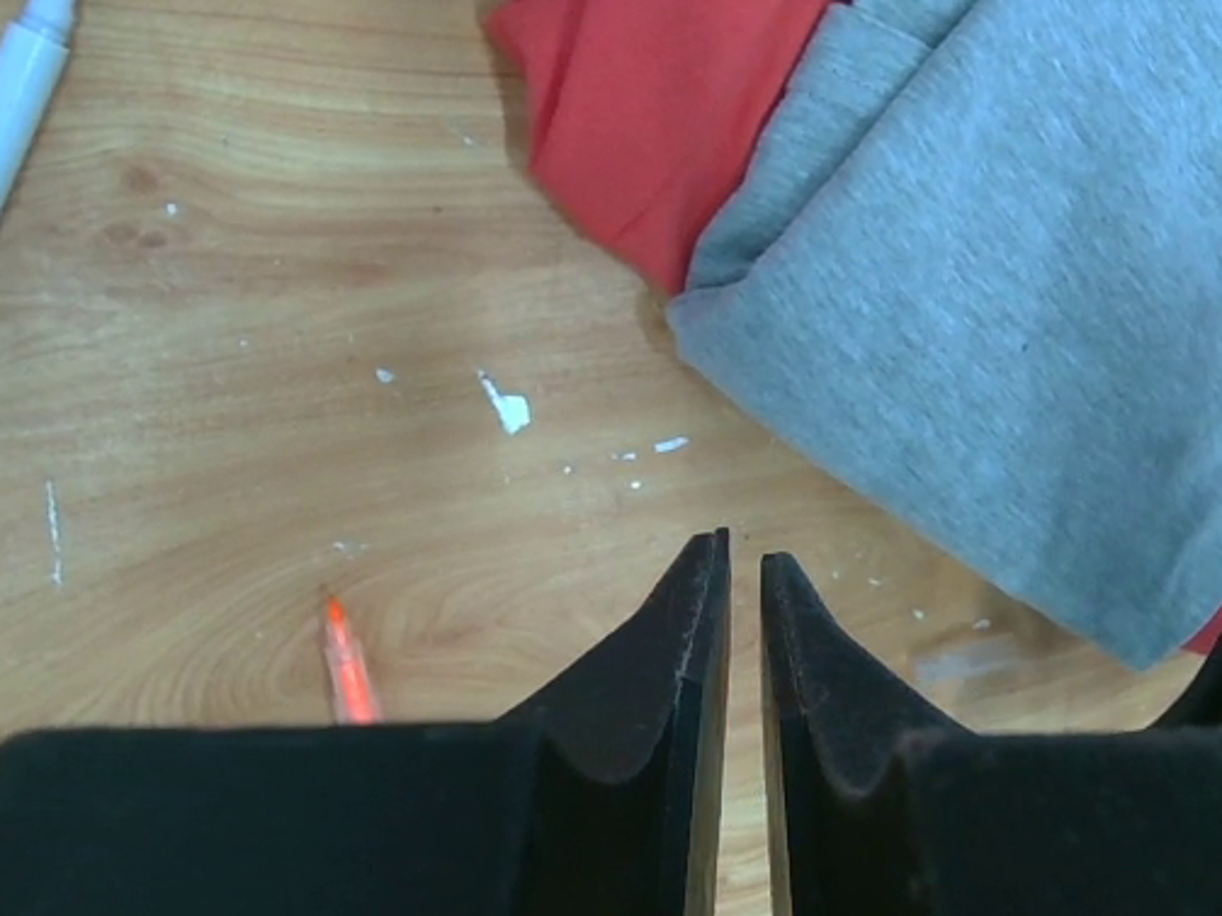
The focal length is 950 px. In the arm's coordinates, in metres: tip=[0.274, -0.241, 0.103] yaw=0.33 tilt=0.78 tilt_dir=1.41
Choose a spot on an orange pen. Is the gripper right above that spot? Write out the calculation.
Orange pen: at (351, 679)
Where the gripper would land: (585, 448)
Error right in the picture ≈ -0.057 m
Error up in the picture ≈ -0.049 m
Picture right, in the arm's axes = (cos(yaw), sin(yaw)) = (cos(0.33), sin(0.33)) = (0.946, 0.324)
Picture up, in the arm's axes = (-sin(yaw), cos(yaw)) = (-0.324, 0.946)
Move = error right * picture right + error up * picture up = -0.057 * (0.946, 0.324) + (-0.049) * (-0.324, 0.946) = (-0.038, -0.065) m
Target = tip + move = (0.274, -0.241) + (-0.038, -0.065) = (0.236, -0.306) m
Distance to move = sqrt((-0.038)^2 + (-0.065)^2) = 0.075 m
Lined up (within 0.02 m)? 0.075 >= 0.02, so no
